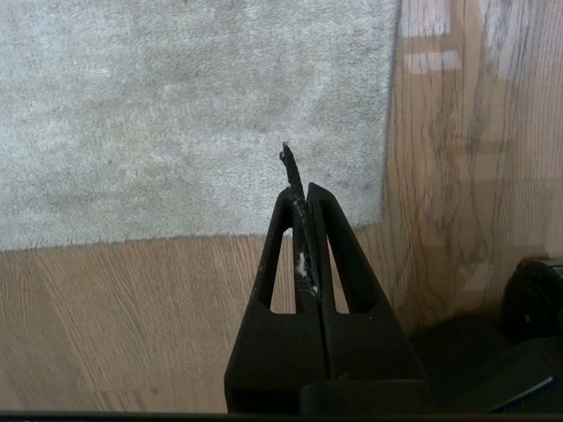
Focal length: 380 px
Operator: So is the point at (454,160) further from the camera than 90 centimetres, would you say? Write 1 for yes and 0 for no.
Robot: 0
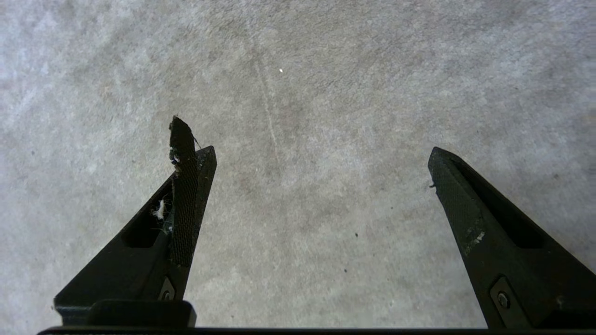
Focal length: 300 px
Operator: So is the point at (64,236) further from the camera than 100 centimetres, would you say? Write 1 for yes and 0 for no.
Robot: 0
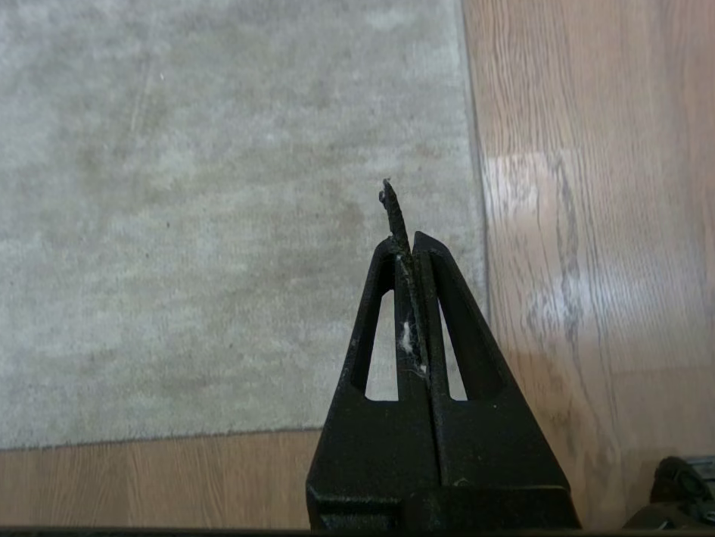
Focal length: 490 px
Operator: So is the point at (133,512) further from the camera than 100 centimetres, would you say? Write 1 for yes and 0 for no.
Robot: 0
